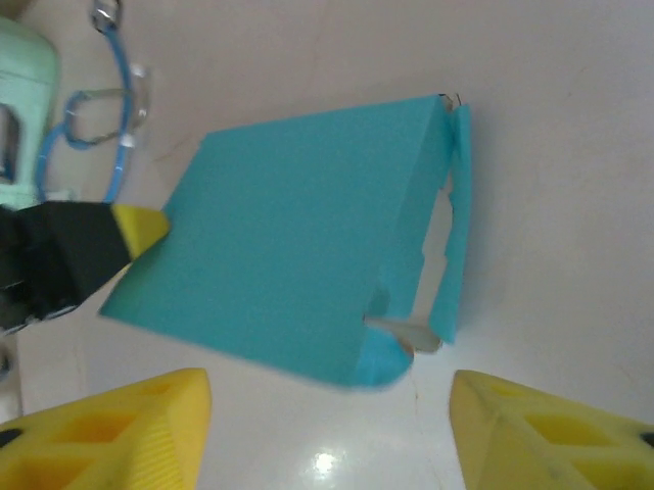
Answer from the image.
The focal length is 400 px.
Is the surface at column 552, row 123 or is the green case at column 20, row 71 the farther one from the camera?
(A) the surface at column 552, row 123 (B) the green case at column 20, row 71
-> (B) the green case at column 20, row 71
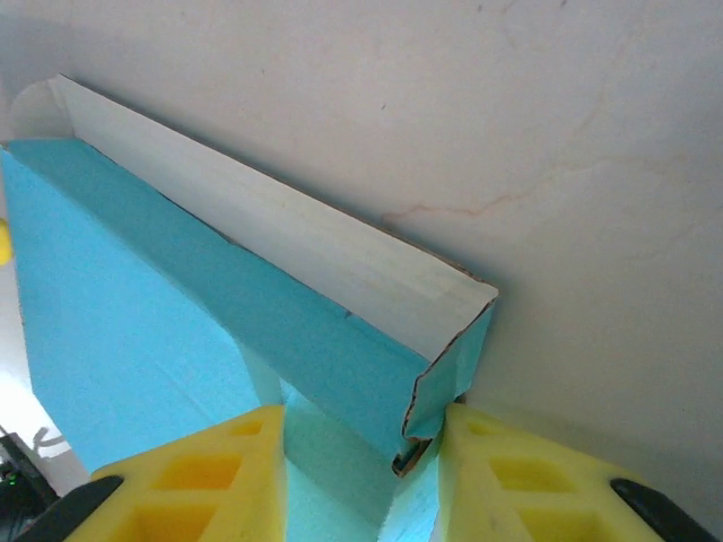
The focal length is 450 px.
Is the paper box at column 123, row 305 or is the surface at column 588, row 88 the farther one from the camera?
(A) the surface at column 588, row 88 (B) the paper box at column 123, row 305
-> (B) the paper box at column 123, row 305
